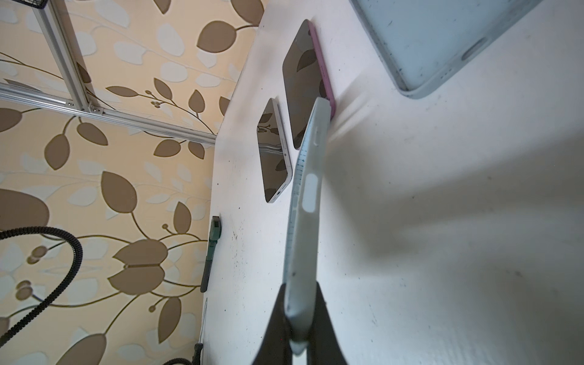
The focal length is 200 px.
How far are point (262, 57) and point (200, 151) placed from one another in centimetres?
58.0

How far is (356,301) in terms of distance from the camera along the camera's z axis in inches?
5.78

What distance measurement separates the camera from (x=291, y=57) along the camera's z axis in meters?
0.276

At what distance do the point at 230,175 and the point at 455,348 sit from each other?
518mm

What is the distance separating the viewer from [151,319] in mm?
612

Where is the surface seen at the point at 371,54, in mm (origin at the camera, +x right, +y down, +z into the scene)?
(58, -93, 165)

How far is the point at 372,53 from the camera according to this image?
165 millimetres

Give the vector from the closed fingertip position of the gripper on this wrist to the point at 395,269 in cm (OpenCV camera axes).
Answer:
(6.0, 0.2, 3.1)

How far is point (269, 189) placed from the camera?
0.289 meters

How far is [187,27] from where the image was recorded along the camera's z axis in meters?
0.515

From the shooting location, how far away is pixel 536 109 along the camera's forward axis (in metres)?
0.083

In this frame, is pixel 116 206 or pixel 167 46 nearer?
pixel 167 46

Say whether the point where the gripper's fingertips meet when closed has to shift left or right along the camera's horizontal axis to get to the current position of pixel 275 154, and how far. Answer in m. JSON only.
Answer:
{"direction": "left", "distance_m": 0.032}

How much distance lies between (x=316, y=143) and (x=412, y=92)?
0.209ft

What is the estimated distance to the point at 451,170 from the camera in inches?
4.19

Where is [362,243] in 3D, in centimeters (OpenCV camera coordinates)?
(4.6, 4.5, 14.9)

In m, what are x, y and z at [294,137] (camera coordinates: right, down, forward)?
(-0.006, -0.045, 0.245)

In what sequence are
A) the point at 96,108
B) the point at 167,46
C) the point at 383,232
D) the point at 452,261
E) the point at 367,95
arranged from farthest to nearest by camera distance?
the point at 96,108 → the point at 167,46 → the point at 367,95 → the point at 383,232 → the point at 452,261

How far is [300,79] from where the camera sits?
0.811ft

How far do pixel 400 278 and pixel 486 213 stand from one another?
5.6 cm

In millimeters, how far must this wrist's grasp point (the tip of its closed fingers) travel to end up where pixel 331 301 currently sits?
90

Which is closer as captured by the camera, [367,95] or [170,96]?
[367,95]

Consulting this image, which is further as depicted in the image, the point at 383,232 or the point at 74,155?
the point at 74,155

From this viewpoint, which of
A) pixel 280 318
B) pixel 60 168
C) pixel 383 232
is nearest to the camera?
pixel 280 318

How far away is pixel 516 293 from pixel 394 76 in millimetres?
121

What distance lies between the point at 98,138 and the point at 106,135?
0.024m

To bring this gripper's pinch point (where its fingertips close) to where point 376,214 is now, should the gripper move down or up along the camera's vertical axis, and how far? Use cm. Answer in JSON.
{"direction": "up", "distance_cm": 2.6}
